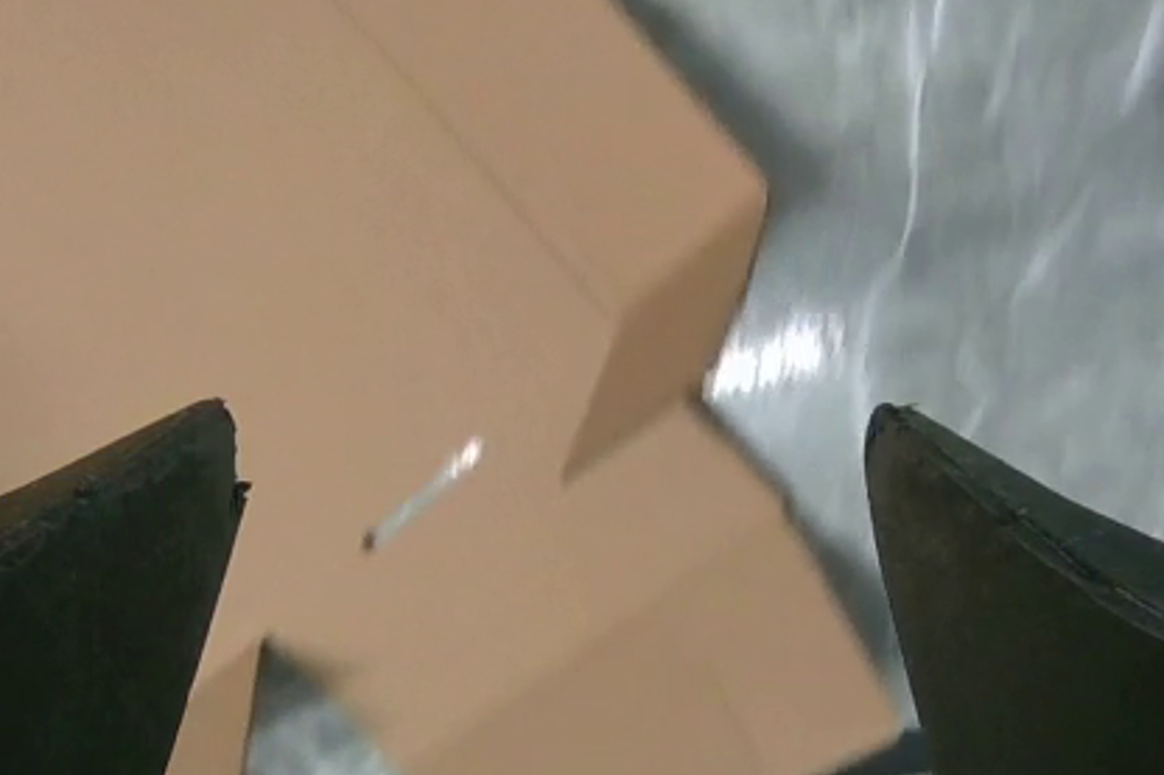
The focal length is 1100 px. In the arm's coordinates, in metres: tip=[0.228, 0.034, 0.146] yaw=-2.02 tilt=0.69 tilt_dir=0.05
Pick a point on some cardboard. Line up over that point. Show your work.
Cardboard: pixel (186, 90)
Where the gripper would land: (776, 230)
Error right in the picture ~ -0.174 m
Error up in the picture ~ 0.028 m
Picture right, in the arm's axes = (cos(yaw), sin(yaw)) = (cos(-2.02), sin(-2.02)) = (-0.434, -0.901)
Picture up, in the arm's axes = (-sin(yaw), cos(yaw)) = (0.901, -0.434)
Move = error right * picture right + error up * picture up = -0.174 * (-0.434, -0.901) + 0.028 * (0.901, -0.434) = (0.101, 0.145) m
New position = tip + move = (0.228, 0.034) + (0.101, 0.145) = (0.329, 0.179) m
Distance to move = sqrt(0.101**2 + 0.145**2) = 0.177 m
Lined up already (within 0.02 m)? 0.177 >= 0.02, so no
